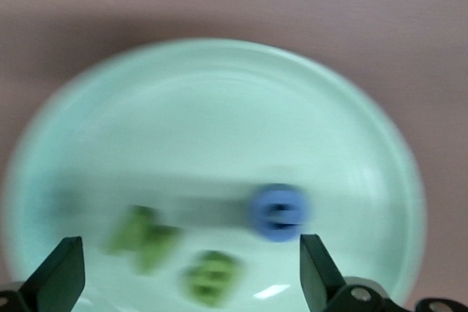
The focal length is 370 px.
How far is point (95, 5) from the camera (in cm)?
17.5
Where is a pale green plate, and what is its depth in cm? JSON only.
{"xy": [179, 128], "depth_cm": 18.5}
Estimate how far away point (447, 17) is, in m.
0.173
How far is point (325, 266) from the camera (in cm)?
12.0
